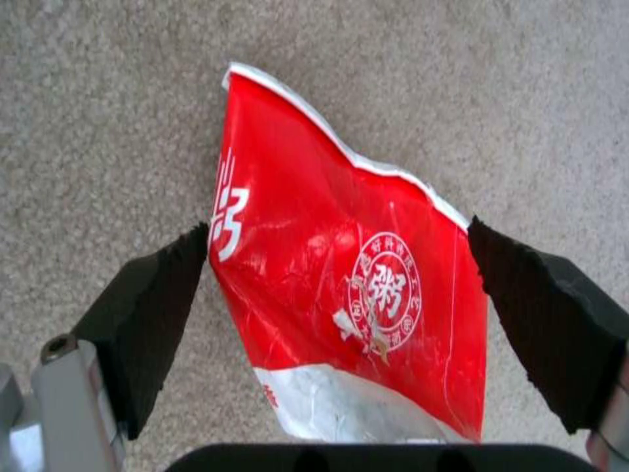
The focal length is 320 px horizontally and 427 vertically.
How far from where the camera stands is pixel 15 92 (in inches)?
4.46

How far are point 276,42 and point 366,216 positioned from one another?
75 mm

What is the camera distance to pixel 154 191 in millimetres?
134

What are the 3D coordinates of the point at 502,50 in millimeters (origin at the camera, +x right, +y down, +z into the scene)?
(128, -95, 215)

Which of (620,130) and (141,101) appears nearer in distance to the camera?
(141,101)

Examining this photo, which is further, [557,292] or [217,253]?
[217,253]

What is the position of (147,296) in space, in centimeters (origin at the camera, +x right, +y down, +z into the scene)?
(-4.3, 1.1, 8.1)

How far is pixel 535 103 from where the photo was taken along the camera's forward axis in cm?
23.3

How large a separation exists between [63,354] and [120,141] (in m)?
0.083

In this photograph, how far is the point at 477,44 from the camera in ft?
0.673

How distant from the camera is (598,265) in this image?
0.282 metres

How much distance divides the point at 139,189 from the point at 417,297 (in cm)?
12.6

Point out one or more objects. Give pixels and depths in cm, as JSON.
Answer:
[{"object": "beige-grey short-pile carpet", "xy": [97, 130], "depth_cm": 12.4}, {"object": "red-and-white foil wrapper", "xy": [341, 275], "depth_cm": 13.0}]

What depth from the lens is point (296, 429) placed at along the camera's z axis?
10.8 cm

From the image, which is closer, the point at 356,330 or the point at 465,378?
the point at 356,330

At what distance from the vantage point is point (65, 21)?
118 mm

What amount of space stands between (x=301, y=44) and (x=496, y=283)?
118 mm

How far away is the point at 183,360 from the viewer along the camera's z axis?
0.142m
